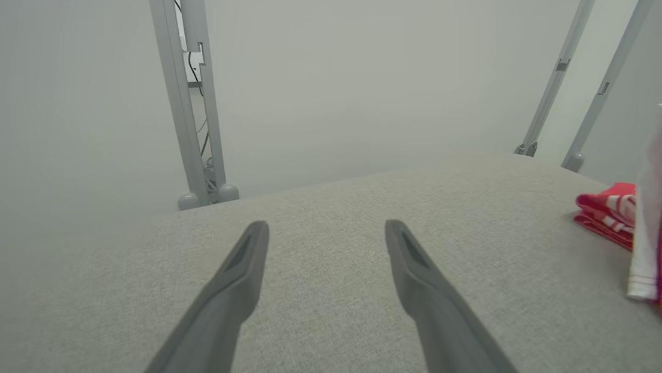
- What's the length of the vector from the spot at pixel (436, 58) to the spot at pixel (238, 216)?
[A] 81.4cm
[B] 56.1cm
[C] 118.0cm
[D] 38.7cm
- B
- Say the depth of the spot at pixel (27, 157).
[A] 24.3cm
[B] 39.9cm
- B
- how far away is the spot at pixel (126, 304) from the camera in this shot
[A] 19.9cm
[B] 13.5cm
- A
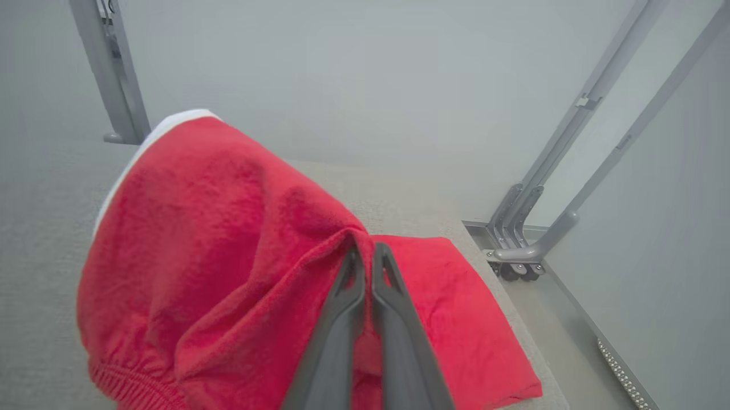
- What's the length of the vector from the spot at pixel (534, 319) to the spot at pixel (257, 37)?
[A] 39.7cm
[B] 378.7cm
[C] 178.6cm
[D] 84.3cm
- D
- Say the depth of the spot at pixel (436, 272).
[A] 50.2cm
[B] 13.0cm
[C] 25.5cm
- C
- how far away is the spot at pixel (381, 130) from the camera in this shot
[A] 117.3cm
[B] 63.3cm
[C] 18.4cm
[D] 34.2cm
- B
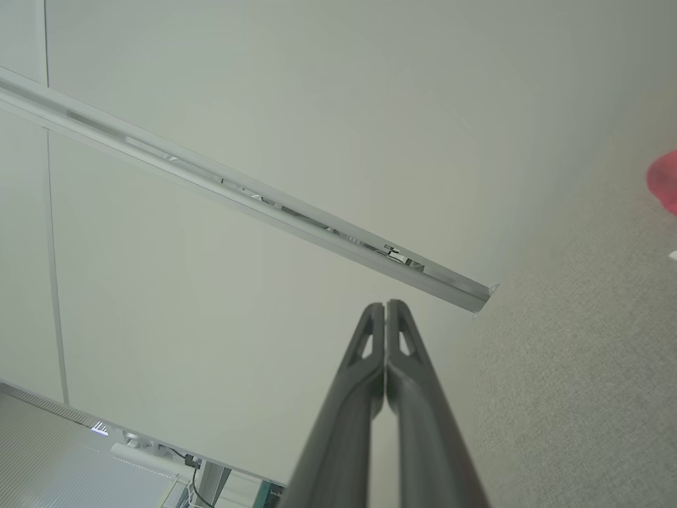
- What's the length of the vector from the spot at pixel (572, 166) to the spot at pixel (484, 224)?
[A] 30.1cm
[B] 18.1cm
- B
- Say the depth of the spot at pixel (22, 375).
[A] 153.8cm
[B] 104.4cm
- B
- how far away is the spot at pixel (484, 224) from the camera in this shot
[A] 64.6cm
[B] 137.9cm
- A
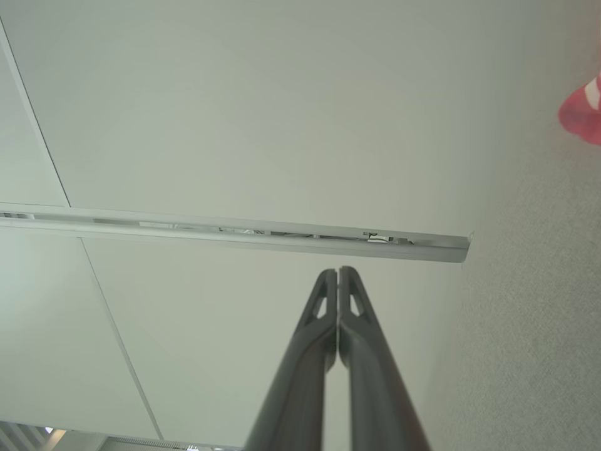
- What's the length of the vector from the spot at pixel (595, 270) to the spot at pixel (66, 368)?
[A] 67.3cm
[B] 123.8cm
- B
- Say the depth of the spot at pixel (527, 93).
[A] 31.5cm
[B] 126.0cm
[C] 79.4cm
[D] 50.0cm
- A
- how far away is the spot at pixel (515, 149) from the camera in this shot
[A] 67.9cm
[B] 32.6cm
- B
